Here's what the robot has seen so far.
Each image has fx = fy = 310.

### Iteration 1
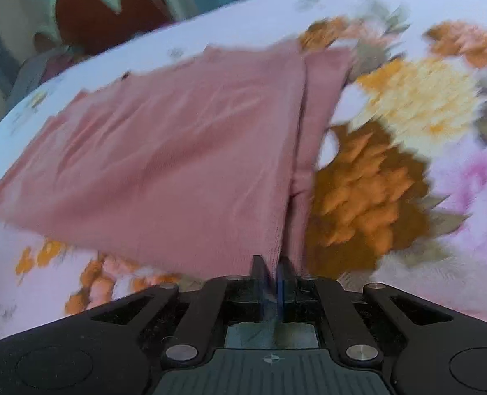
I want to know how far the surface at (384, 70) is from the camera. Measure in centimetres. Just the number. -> 24.2
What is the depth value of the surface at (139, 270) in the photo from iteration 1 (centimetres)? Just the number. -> 20.2
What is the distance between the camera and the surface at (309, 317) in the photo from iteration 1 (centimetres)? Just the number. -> 9.1

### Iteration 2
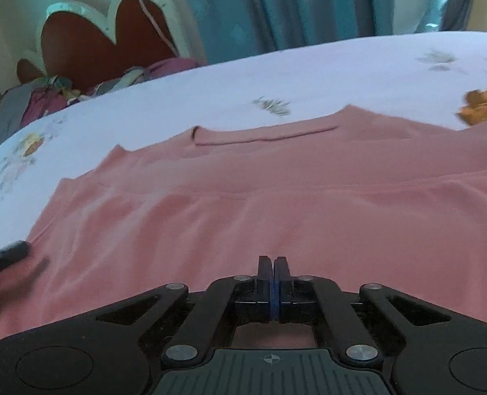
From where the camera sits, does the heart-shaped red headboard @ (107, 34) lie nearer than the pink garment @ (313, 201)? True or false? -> false

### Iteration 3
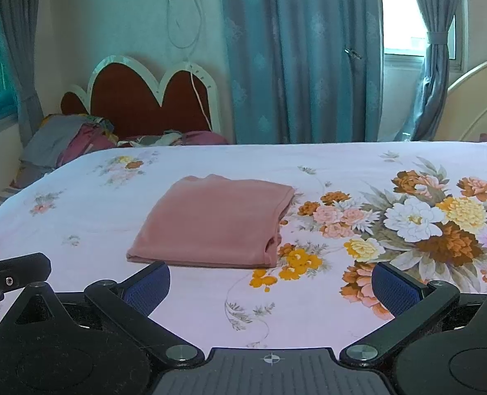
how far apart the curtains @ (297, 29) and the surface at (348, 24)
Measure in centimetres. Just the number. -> 26.3
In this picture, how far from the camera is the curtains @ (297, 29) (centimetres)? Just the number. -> 138.6
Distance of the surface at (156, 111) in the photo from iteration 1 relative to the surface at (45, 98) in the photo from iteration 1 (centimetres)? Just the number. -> 51.4
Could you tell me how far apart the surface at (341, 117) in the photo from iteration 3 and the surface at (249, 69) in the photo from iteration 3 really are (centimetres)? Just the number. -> 55.3
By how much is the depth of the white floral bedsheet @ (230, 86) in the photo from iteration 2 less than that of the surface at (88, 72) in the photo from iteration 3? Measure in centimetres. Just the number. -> 149.5
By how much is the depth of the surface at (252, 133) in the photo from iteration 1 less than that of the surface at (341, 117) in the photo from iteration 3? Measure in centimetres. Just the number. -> 128.7
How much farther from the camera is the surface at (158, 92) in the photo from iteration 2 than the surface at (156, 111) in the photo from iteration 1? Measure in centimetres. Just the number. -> 17.0
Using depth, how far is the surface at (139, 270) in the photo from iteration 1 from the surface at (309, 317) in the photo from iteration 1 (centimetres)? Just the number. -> 14.6
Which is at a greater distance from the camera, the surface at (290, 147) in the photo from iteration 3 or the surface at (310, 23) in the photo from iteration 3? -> surface at (310, 23) in the photo from iteration 3
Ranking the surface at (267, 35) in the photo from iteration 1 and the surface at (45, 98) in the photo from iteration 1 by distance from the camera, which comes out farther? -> surface at (45, 98) in the photo from iteration 1
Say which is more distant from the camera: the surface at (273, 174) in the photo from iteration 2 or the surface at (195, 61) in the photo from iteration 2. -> surface at (195, 61) in the photo from iteration 2
